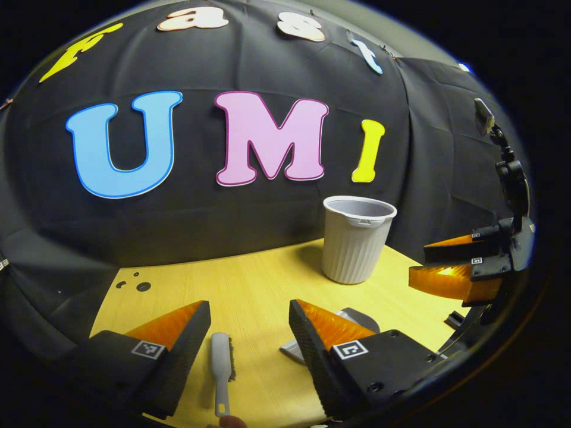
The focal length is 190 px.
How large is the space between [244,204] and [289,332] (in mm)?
406

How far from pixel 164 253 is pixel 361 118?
84.5cm

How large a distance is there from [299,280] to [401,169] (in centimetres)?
74.6

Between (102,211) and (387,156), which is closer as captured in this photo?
(102,211)

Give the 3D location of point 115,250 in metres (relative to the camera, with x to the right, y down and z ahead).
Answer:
(-0.524, 0.131, 0.406)

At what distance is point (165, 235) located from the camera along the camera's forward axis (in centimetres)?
46.6

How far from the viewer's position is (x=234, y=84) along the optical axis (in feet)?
1.192

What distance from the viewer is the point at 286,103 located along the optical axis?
440 mm

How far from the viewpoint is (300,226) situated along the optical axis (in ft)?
2.162

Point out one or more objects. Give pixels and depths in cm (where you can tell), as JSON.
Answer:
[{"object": "small grey broom", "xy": [222, 368]}, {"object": "grey ribbed garbage bin", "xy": [356, 239], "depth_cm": 45.9}, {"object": "dustpan", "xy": [360, 318]}, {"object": "wooden desktop", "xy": [250, 279], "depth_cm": 54.0}]

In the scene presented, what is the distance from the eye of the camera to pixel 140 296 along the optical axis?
1.260 feet

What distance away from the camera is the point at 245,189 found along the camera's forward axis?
1.685 ft

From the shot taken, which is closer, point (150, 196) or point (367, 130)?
point (150, 196)

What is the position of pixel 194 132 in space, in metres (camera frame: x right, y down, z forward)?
(-0.209, -0.226, 0.379)

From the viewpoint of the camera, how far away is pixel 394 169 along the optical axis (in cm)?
76.3

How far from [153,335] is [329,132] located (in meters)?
0.637

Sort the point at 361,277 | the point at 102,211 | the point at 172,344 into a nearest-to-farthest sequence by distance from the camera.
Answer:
the point at 172,344, the point at 102,211, the point at 361,277

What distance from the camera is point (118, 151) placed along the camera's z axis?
0.306 m
